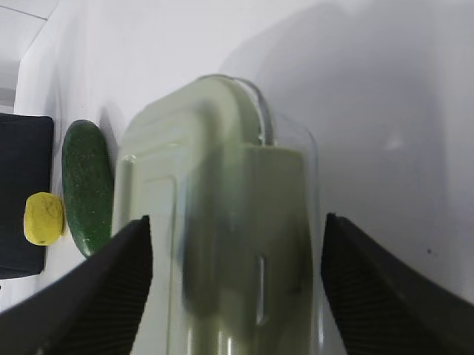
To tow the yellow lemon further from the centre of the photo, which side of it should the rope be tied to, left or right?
left
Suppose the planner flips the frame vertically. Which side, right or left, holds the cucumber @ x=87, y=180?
left
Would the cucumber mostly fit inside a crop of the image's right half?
no
